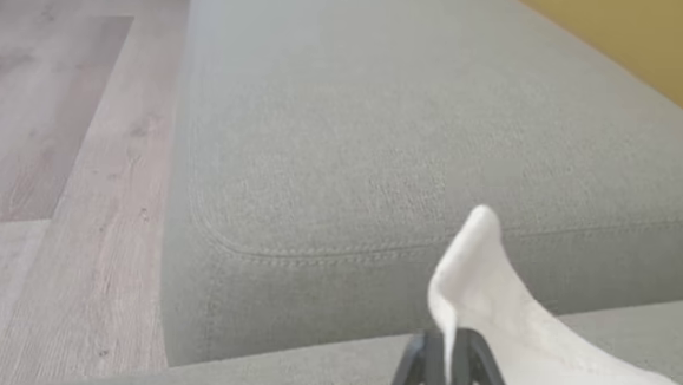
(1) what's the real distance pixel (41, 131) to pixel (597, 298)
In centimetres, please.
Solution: The distance is about 126.6 cm.
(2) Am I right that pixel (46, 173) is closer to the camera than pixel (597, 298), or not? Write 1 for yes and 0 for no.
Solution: 0
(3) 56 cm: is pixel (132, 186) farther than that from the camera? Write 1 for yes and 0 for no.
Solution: 1
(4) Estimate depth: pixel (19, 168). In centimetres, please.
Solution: Maybe 122.8 cm.
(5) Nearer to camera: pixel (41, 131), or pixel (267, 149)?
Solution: Pixel (267, 149), by the look of it.
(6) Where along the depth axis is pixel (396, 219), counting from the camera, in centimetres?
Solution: Approximately 42.8 cm.
